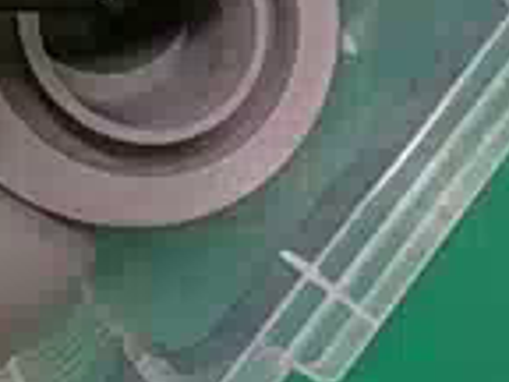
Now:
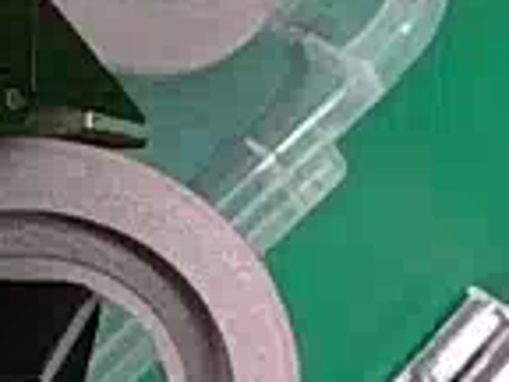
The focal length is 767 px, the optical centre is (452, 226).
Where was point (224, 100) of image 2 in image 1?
out of view
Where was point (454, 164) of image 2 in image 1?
out of view
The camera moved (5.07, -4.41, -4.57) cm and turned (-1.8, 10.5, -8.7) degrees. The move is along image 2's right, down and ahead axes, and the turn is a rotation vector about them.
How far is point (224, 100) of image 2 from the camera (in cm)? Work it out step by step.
Match in image 1: out of view, so can't triangulate
Estimated depth ≈ 27.7 cm
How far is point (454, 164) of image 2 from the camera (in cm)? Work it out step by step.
Match in image 1: out of view, so can't triangulate
Estimated depth ≈ 51.5 cm
